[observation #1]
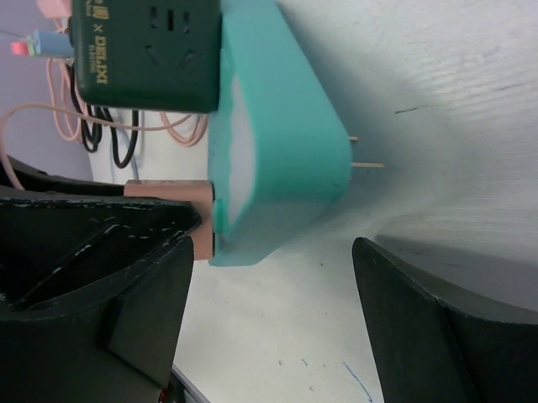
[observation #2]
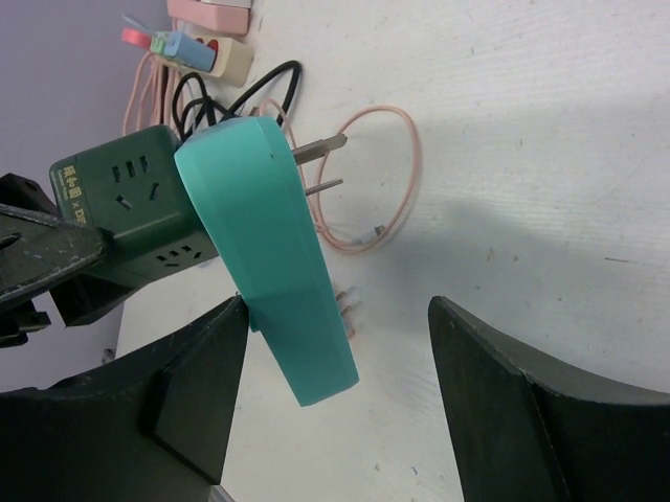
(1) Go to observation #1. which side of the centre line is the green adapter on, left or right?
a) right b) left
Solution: b)
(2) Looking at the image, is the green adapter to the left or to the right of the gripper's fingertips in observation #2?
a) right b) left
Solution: b)
